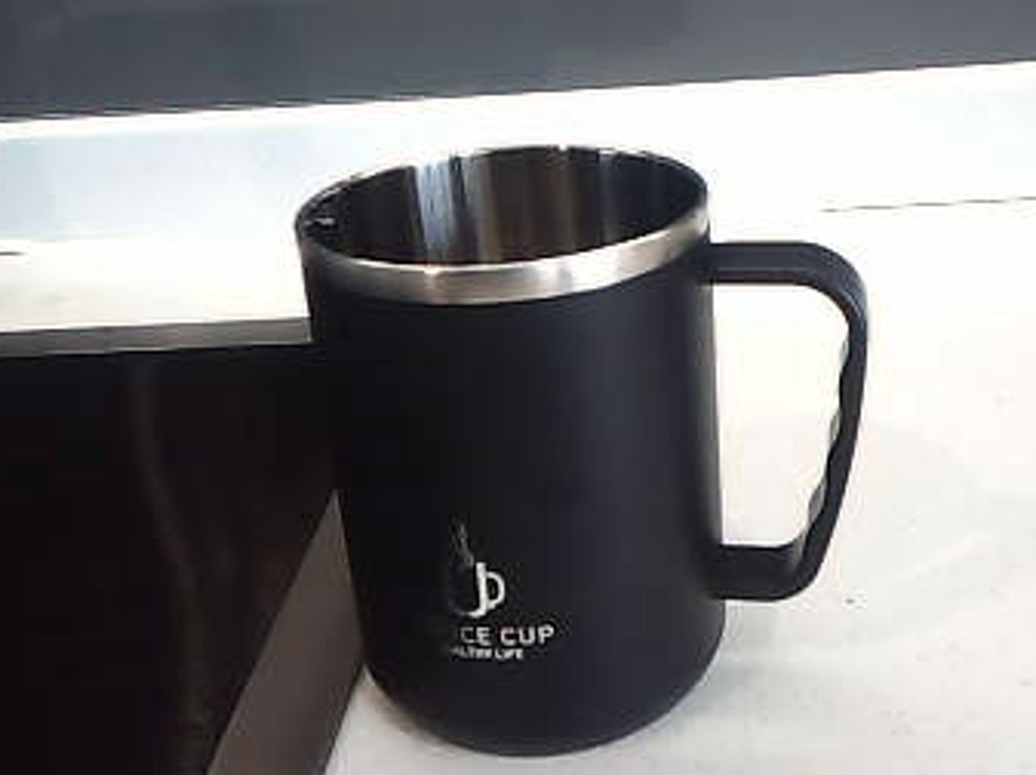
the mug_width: 10.7 centimetres
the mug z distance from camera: 25.8 centimetres
